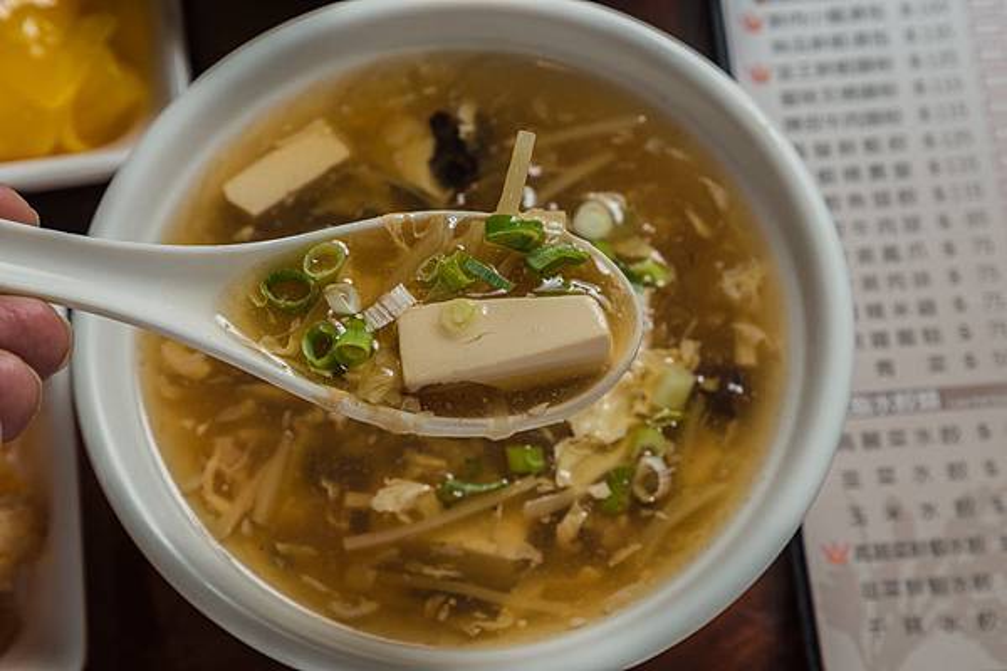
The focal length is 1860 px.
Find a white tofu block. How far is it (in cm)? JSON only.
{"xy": [506, 343], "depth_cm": 33.1}
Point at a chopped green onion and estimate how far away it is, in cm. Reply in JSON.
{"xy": [465, 488], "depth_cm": 36.5}
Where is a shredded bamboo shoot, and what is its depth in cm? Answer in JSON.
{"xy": [438, 519], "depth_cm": 36.5}
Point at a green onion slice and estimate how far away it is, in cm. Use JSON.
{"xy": [554, 257], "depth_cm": 33.7}
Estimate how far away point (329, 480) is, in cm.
36.9
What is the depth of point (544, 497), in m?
0.365
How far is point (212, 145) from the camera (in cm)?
37.4
